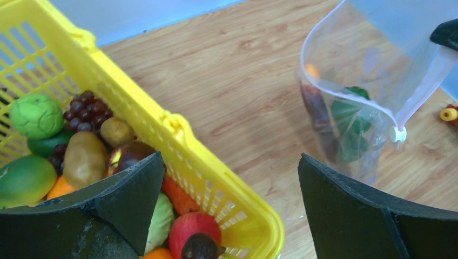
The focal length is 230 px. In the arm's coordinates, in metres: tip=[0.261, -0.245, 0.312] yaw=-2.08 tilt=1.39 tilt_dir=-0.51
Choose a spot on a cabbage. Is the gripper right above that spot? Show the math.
Cabbage: pixel (162, 218)
Going straight down, the gripper lands at: (229, 184)
Error right in the picture ≈ -0.096 m
Error up in the picture ≈ -0.007 m
Picture right, in the arm's axes = (cos(yaw), sin(yaw)) = (cos(-2.08), sin(-2.08)) = (-0.487, -0.873)
Picture up, in the arm's axes = (-sin(yaw), cos(yaw)) = (0.873, -0.487)
Move = error right · picture right + error up · picture up = -0.096 · (-0.487, -0.873) + (-0.007) · (0.873, -0.487) = (0.041, 0.087) m
New position = tip + move = (0.261, -0.245) + (0.041, 0.087) = (0.302, -0.158) m
Distance to move = √(0.041² + 0.087²) = 0.096 m
Lined up (within 0.02 m)? 0.096 ≥ 0.02, so no
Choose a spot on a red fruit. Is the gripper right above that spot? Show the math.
Red fruit: pixel (194, 222)
Going straight down, the gripper lands at: (229, 184)
Error right in the picture ≈ -0.048 m
Error up in the picture ≈ -0.012 m
Picture right, in the arm's axes = (cos(yaw), sin(yaw)) = (cos(-2.08), sin(-2.08)) = (-0.487, -0.873)
Picture up, in the arm's axes = (-sin(yaw), cos(yaw)) = (0.873, -0.487)
Move = error right · picture right + error up · picture up = -0.048 · (-0.487, -0.873) + (-0.012) · (0.873, -0.487) = (0.013, 0.048) m
New position = tip + move = (0.261, -0.245) + (0.013, 0.048) = (0.274, -0.197) m
Distance to move = √(0.013² + 0.048²) = 0.050 m
Lined up (within 0.02 m)? 0.050 ≥ 0.02, so no
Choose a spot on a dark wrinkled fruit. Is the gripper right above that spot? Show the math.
Dark wrinkled fruit: pixel (201, 248)
Going straight down, the gripper lands at: (229, 184)
Error right in the picture ≈ -0.032 m
Error up in the picture ≈ -0.047 m
Picture right, in the arm's axes = (cos(yaw), sin(yaw)) = (cos(-2.08), sin(-2.08)) = (-0.487, -0.873)
Picture up, in the arm's axes = (-sin(yaw), cos(yaw)) = (0.873, -0.487)
Move = error right · picture right + error up · picture up = -0.032 · (-0.487, -0.873) + (-0.047) · (0.873, -0.487) = (-0.025, 0.051) m
New position = tip + move = (0.261, -0.245) + (-0.025, 0.051) = (0.236, -0.194) m
Distance to move = √((-0.025)² + 0.051²) = 0.057 m
Lined up (within 0.02 m)? 0.057 ≥ 0.02, so no
